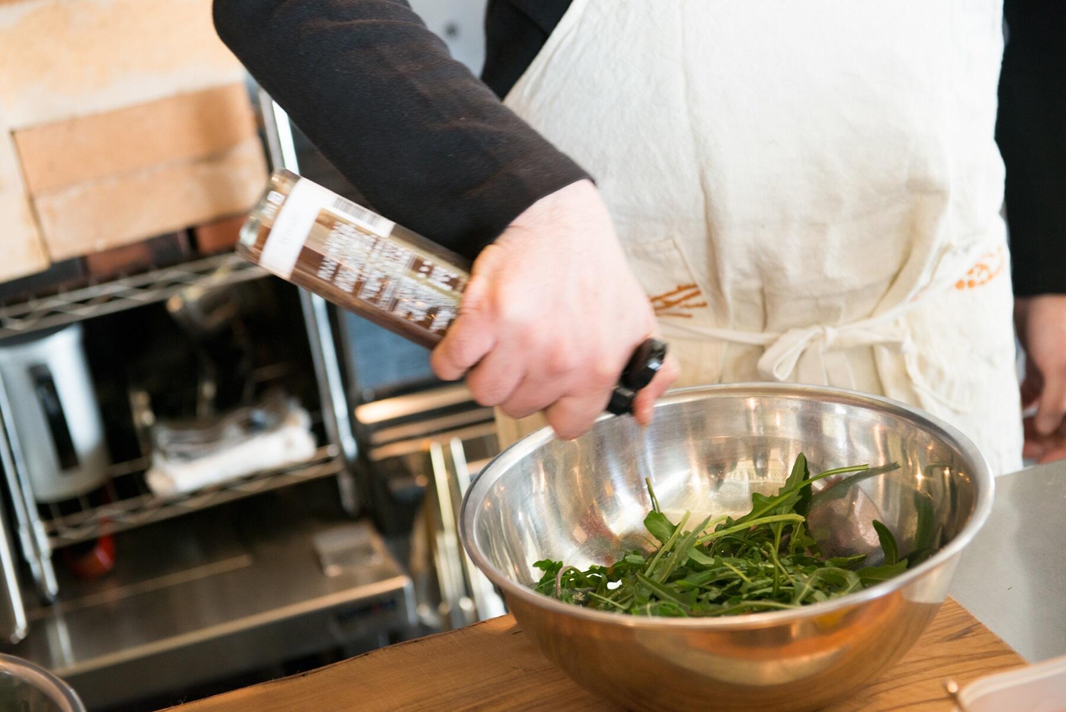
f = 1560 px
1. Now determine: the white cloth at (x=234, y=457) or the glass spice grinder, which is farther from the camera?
the white cloth
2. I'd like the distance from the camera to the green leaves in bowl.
86 cm
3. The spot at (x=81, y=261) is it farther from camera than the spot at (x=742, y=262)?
yes
